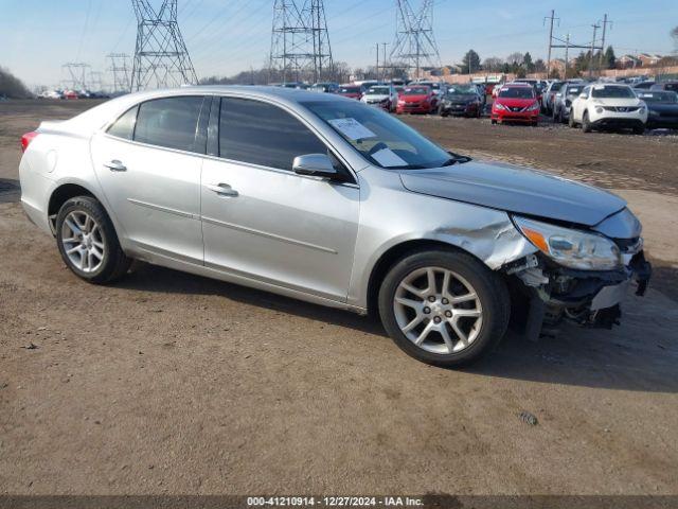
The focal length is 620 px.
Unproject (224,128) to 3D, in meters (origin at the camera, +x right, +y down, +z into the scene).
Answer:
(-0.84, -0.92, 4.50)

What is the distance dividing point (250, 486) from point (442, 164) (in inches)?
109

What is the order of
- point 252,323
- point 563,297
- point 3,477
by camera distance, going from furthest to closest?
point 252,323 > point 563,297 > point 3,477

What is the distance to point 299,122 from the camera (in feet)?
14.0

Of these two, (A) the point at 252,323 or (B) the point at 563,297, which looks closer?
(B) the point at 563,297

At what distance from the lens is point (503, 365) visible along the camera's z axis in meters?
3.89

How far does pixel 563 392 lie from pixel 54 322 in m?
3.43

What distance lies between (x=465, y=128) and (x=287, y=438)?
70.2 ft

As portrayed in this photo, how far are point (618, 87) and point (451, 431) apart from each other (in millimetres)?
20518

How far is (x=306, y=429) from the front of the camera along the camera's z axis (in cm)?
311

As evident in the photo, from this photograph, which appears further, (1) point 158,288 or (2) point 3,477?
(1) point 158,288

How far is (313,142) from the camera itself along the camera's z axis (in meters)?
4.16

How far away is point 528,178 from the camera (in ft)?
14.1

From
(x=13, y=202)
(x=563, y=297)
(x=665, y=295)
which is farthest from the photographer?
(x=13, y=202)

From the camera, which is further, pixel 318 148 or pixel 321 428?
pixel 318 148

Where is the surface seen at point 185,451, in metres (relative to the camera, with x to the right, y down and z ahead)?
(-0.72, 0.93, 2.91)

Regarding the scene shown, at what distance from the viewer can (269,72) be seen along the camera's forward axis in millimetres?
63344

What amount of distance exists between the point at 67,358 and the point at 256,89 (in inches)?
91.3

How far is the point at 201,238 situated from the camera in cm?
448

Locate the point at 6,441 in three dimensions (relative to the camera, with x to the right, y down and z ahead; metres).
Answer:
(-1.60, 0.90, 2.97)

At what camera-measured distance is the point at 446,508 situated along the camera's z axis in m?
2.57

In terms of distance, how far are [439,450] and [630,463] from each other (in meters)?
0.89

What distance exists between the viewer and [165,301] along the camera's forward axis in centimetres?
486
